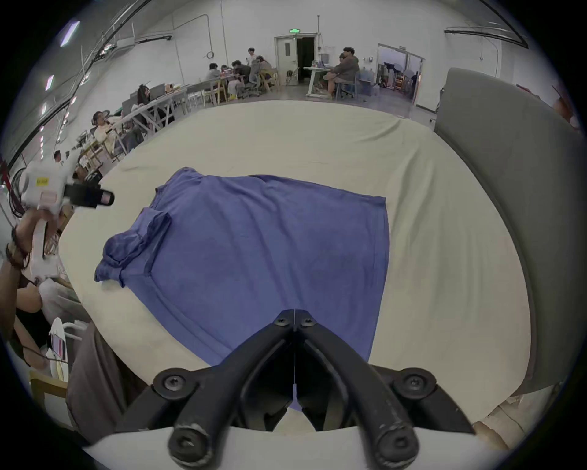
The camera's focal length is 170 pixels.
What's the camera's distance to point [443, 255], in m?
approximately 0.254m
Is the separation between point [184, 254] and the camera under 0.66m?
yes
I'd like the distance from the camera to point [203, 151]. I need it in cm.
approximately 51.7cm
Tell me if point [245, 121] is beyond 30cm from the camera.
yes
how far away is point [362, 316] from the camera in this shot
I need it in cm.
approximately 20.5cm
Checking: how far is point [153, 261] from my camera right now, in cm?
approximately 26.5cm
